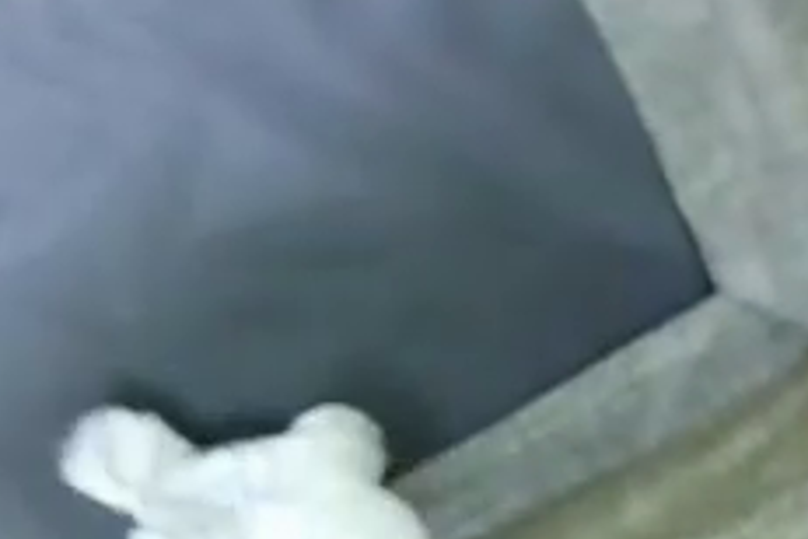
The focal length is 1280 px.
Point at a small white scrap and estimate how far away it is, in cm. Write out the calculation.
Location: (285, 526)
Edges: (131, 528), (424, 528)
Apparent size = 424 − 131 = 293 px
True size ≈ 6.3 cm
Distance from the camera = focal length × true size ÷ apparent size = 1280 × 6.3 ÷ 293 = 27.5 cm
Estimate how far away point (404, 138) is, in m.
0.269
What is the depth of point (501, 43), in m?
0.263
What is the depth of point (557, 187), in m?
0.275
